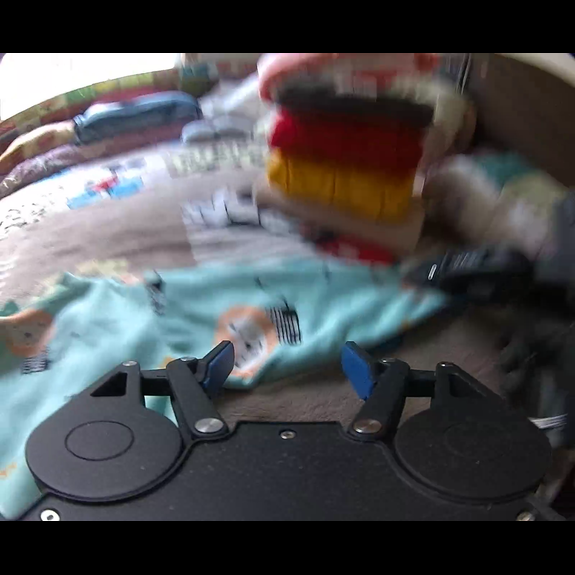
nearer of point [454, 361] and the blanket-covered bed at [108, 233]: point [454, 361]
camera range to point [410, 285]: 24 cm
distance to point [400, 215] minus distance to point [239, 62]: -87 cm
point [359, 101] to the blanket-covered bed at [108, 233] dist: 36 cm
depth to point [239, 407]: 15 cm
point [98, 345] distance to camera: 16 cm
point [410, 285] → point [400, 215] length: 9 cm
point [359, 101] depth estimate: 23 cm
